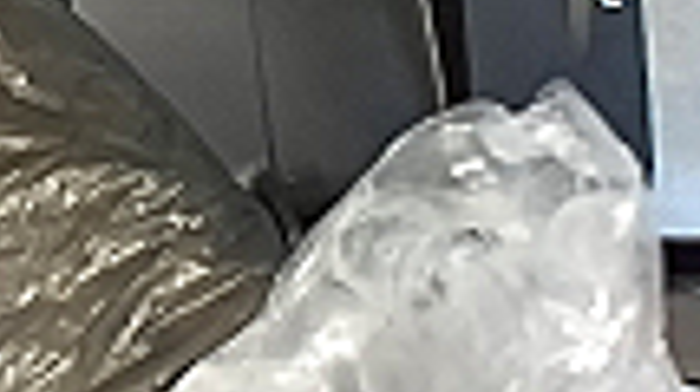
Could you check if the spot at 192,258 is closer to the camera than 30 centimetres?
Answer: Yes
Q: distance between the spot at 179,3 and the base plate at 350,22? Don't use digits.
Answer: Sixteen centimetres
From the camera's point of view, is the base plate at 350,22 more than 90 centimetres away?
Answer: No
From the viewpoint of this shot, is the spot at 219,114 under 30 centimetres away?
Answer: No
